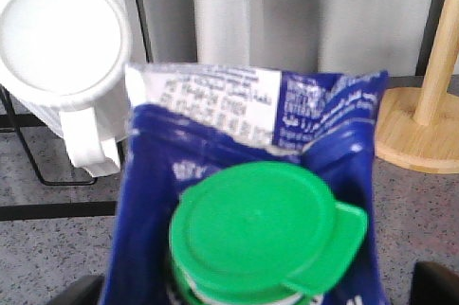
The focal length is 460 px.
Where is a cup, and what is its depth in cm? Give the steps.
Pixel: (58, 32)
Edge pixels: (29, 109), (127, 21)
Span in pixels = √((127 - 29)² + (109 - 21)²) = 132 px
True span ≈ 7.0 cm
Depth = focal length · true span / span in pixels = 460 · 7.0 / 132 = 24.4 cm
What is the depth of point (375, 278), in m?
0.08
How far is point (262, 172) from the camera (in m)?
0.08
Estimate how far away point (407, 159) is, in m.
0.40
